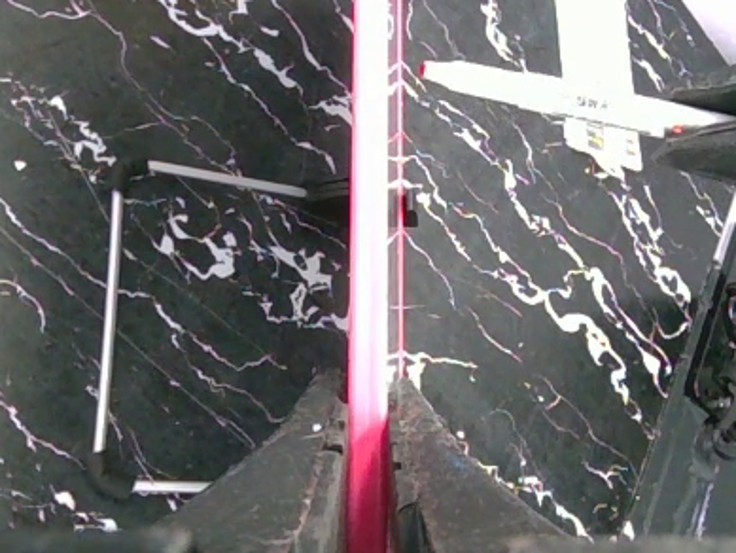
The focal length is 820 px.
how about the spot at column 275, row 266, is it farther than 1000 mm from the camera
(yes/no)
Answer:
no
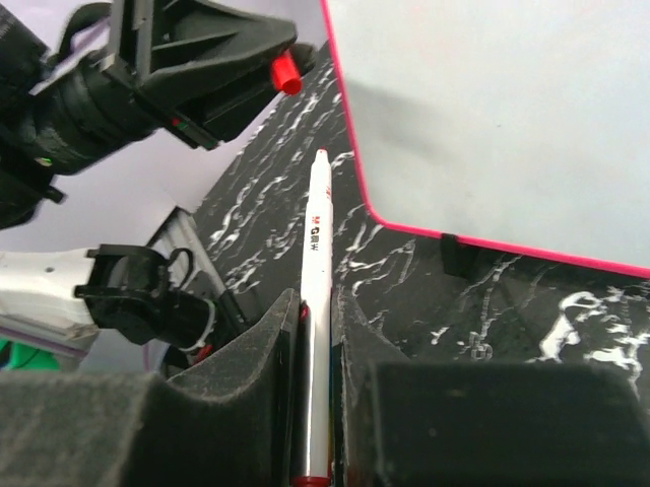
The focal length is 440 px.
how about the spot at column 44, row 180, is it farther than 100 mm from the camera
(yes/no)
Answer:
yes
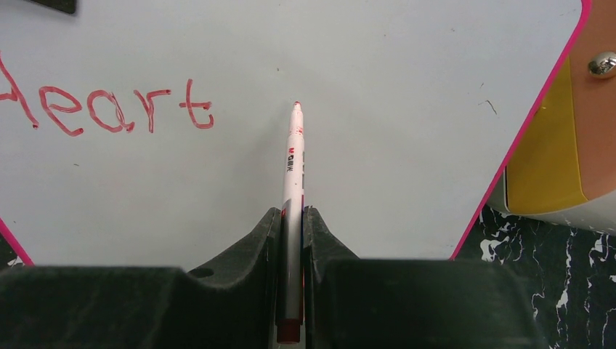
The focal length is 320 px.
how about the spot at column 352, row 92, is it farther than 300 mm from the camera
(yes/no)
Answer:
no
